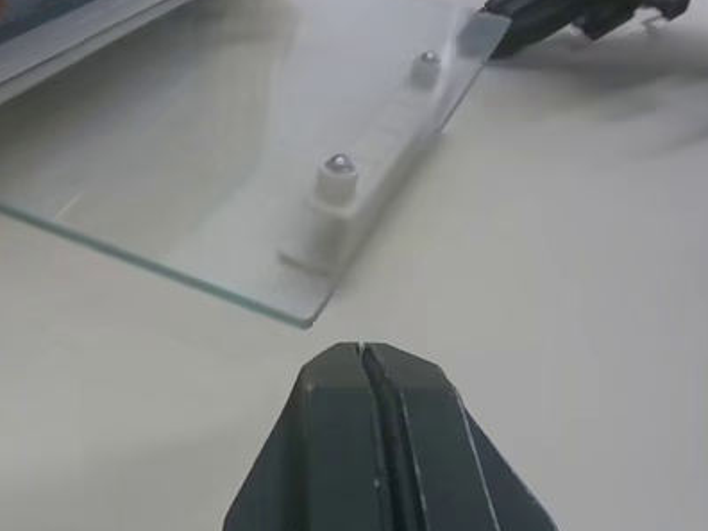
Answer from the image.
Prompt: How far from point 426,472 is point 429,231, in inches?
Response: About 6.7 inches.

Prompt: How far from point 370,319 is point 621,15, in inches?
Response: About 9.5 inches.

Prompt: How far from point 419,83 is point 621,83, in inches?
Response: About 3.9 inches.

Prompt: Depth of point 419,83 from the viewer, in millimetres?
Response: About 316 millimetres.

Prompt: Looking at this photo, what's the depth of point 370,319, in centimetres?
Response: About 19.7 centimetres.

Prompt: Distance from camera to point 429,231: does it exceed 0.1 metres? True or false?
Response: True.

